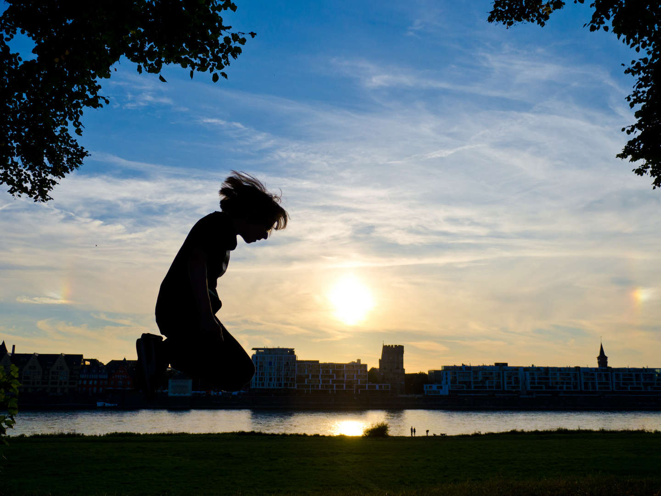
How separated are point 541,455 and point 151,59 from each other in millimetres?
22768

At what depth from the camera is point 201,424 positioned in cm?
7017

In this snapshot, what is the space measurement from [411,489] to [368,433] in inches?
830

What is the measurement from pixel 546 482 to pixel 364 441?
56.0 ft

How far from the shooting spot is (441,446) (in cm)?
2673

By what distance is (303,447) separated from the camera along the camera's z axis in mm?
26442

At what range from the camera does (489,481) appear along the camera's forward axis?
14.8 metres

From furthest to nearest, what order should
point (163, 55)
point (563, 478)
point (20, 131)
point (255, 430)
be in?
point (255, 430) > point (563, 478) > point (20, 131) > point (163, 55)

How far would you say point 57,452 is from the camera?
2303 centimetres

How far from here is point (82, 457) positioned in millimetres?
21761

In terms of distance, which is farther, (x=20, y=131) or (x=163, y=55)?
(x=20, y=131)

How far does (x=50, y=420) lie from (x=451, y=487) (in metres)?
77.9

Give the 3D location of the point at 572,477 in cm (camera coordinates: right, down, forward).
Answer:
(738, 699, 1515)

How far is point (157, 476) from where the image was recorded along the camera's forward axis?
18.0 metres

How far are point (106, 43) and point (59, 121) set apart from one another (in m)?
4.80

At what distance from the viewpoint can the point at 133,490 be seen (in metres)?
15.4

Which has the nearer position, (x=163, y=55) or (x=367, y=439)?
(x=163, y=55)

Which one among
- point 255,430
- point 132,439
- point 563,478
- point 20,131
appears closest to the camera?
point 20,131

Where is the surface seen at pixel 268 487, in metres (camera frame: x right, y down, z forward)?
(-2.06, 7.92, 16.41)

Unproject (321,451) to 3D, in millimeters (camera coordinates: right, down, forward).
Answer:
(-470, 10090, 24543)

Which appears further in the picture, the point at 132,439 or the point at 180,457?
the point at 132,439

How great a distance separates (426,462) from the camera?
845 inches

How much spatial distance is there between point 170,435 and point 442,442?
720 inches
